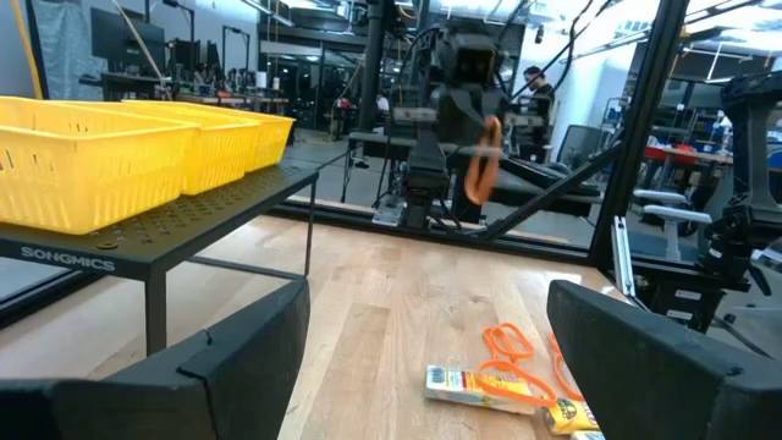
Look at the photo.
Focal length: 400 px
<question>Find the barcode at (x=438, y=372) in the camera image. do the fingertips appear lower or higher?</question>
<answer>The fingertips are higher in the camera image.</answer>
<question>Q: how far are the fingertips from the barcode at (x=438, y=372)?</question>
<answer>Estimated at 27.9 cm.</answer>
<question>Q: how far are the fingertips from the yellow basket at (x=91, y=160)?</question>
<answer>Estimated at 19.4 cm.</answer>
